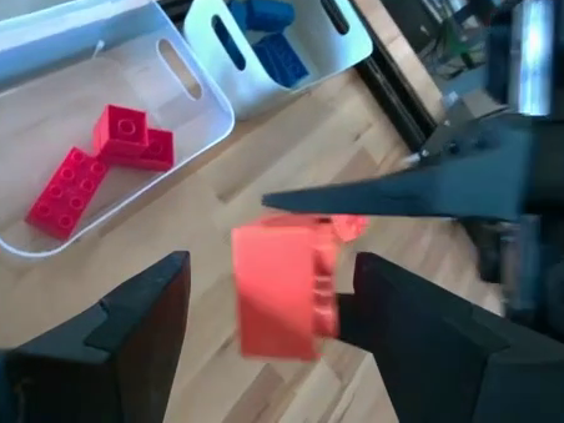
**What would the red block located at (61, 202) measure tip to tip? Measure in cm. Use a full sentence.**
At full length, the red block located at (61, 202) measures close to 6 centimetres.

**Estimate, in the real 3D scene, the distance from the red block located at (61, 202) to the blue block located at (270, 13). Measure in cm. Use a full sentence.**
Between the red block located at (61, 202) and the blue block located at (270, 13), the distance is 32 centimetres.

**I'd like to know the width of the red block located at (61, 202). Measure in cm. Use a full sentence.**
The physical width of the red block located at (61, 202) comes out to 3 centimetres.

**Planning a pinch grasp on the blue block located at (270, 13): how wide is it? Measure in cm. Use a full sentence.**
The physical width of the blue block located at (270, 13) comes out to 3 centimetres.

